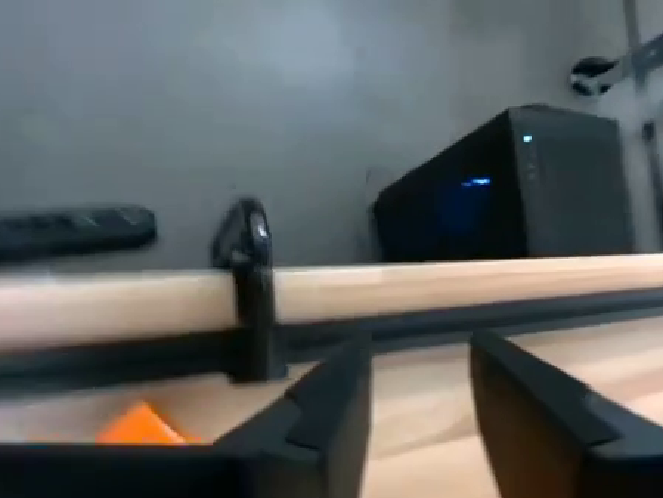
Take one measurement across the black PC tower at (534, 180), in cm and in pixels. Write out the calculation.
True size ~ 42.7 cm
Endpoints: (389, 186), (625, 177)
Size in the image = sqrt((625 - 389)**2 + (186 - 177)**2) = 236 px
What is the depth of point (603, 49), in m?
1.483
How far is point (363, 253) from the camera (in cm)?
107.1
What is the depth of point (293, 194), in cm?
102.3
